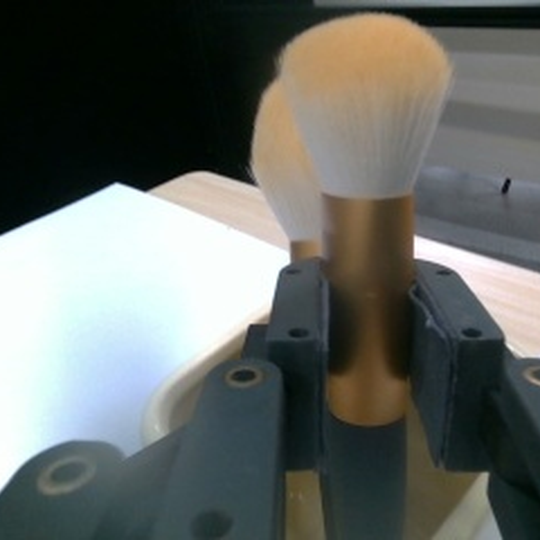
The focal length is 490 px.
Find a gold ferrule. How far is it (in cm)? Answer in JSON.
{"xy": [370, 226], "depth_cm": 9.0}
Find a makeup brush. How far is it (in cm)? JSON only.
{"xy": [280, 165], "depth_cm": 11.4}
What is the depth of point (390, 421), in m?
0.099
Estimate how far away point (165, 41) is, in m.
1.305
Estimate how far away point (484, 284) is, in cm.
34.7
